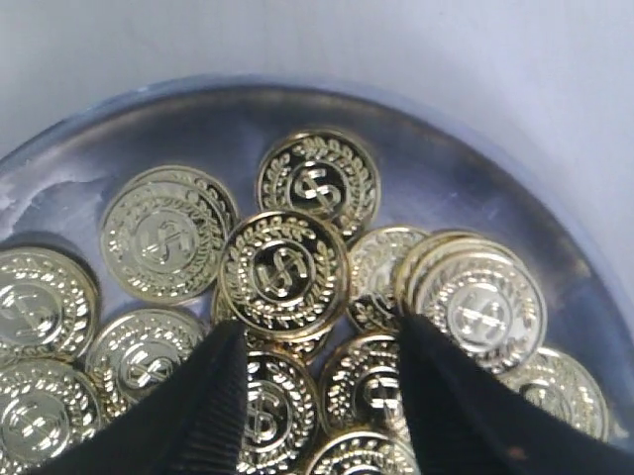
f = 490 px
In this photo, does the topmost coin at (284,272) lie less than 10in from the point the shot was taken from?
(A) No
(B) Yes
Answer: B
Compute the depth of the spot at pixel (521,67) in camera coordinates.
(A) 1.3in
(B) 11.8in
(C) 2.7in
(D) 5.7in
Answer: D
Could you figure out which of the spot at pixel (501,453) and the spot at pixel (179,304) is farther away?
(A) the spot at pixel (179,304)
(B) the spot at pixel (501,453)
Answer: A
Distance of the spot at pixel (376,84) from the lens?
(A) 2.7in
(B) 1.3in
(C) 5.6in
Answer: C
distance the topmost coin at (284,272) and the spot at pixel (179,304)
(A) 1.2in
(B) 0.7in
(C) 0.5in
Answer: A
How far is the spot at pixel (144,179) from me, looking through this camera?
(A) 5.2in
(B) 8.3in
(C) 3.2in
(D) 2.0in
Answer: A
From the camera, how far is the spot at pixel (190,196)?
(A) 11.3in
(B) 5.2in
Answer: B
